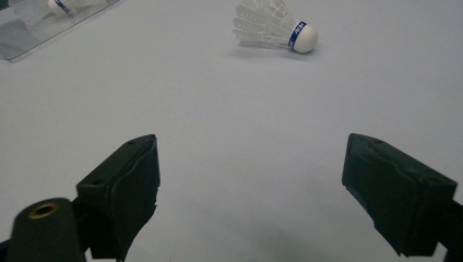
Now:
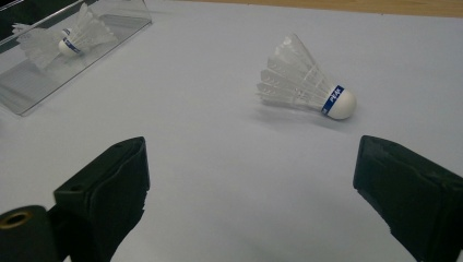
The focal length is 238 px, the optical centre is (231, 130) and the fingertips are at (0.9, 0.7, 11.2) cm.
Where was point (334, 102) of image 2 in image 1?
[298, 34]
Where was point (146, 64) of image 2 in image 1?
[134, 21]
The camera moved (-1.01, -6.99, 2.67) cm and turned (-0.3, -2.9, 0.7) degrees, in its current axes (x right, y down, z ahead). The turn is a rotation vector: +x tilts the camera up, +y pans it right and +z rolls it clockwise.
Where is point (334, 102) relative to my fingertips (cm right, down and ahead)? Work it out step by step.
Same point in image 1: (298, 34)
Lens distortion: small
Without the rotation = (298, 34) rotated by (0.3, 2.9, -0.7) degrees = (310, 30)
Disparity in y = 30 − 102 = -72 px
Pixels from centre = 30 − 130 = -100 px
Depth = (focal length × move down − pixels from centre × move ahead) ÷ disparity = (238 × (-6.99) − (-100) × 2.67) ÷ (-72) = (-1663.62 − (-267)) ÷ (-72) = -1396.62 ÷ (-72) = 19.4 cm
Right of the camera = (x − centre x) × depth ÷ focal length = (334 − 231) × 19.4 ÷ 238 = 8.4 cm
Down from the camera = (y − centre y) × depth ÷ focal length = (102 − 130) × 19.4 ÷ 238 = -2.3 cm
From the fingertips = (right, down, depth) − fingertips = (8.4, -2.3, 19.4) − (0.9, 0.7, 11.2) = (7.5, -3.0, 8.2) cm
Is that point where the fingertips would close? no
